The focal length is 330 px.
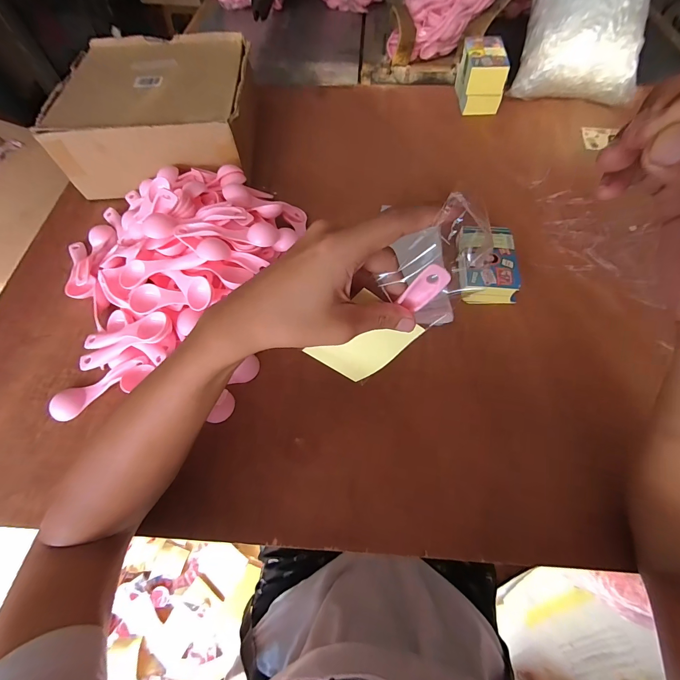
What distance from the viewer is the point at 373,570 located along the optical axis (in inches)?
16.93

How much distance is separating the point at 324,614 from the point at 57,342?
46.0 cm

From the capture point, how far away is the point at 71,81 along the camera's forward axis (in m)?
0.499

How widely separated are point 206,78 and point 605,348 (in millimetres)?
674

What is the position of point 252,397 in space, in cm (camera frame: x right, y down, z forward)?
(-9.6, 6.3, 35.8)

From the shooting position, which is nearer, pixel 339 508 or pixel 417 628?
pixel 339 508

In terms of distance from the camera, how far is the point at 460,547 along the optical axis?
297mm

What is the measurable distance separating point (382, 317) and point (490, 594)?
525 mm

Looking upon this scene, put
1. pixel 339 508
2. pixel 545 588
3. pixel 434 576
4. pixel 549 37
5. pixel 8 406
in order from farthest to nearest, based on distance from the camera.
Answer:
pixel 545 588 → pixel 549 37 → pixel 434 576 → pixel 8 406 → pixel 339 508

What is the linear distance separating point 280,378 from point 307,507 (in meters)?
0.134

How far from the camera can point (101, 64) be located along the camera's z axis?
51.9cm

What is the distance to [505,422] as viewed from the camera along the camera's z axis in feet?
1.136

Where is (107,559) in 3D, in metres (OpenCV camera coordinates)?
(-0.174, 0.164, 0.244)

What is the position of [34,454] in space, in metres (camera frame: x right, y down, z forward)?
(-0.323, 0.122, 0.345)

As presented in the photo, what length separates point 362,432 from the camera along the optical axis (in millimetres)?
347

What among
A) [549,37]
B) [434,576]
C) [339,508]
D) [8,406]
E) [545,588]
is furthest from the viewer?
[545,588]

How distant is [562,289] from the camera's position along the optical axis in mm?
412

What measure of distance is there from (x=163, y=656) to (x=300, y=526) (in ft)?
2.204

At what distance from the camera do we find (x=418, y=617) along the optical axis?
391mm

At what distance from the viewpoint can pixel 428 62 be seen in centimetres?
73.2

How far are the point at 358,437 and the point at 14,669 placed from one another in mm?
270

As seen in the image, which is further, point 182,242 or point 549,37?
point 549,37

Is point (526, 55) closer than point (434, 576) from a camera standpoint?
No
